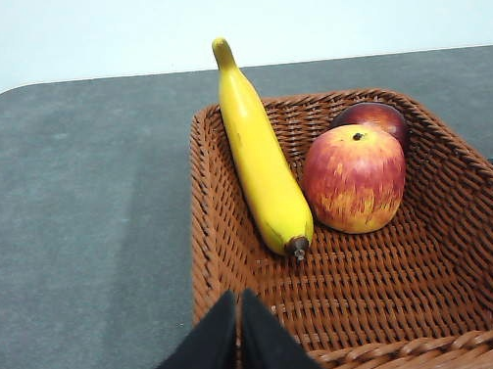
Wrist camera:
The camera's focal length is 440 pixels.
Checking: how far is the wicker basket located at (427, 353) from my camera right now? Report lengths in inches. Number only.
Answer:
7.1
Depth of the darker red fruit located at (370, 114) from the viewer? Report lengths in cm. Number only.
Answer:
34.5
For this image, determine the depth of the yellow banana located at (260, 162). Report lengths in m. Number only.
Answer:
0.323
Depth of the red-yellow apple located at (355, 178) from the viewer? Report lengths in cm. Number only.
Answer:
28.9
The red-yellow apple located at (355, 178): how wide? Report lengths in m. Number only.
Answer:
0.069
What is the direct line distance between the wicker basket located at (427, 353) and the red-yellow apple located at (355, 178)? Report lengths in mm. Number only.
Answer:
132
